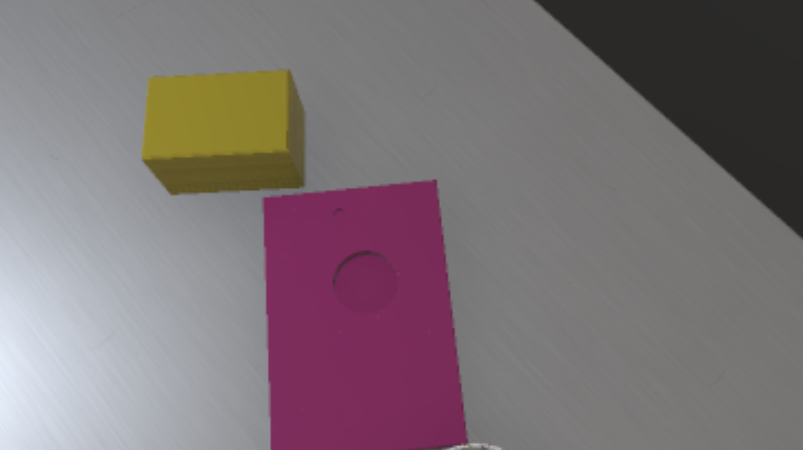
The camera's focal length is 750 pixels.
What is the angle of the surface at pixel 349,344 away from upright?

90°.

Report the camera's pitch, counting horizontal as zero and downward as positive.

68°.

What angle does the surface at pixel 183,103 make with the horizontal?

0°.

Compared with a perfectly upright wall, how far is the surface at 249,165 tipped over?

1°.

